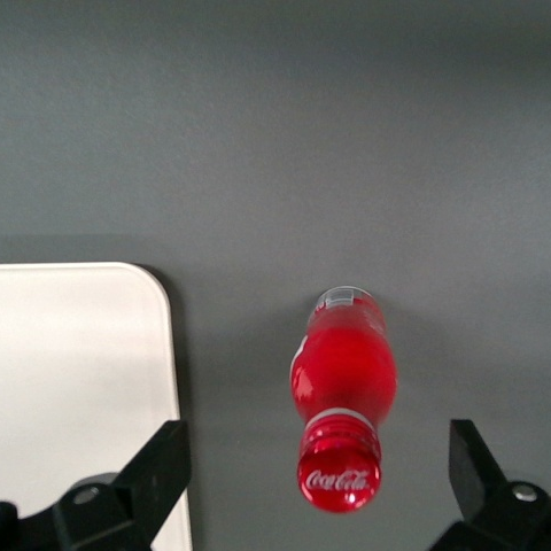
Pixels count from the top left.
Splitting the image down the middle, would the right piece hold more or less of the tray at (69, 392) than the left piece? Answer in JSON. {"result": "less"}
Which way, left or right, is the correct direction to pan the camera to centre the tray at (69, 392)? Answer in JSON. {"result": "left"}
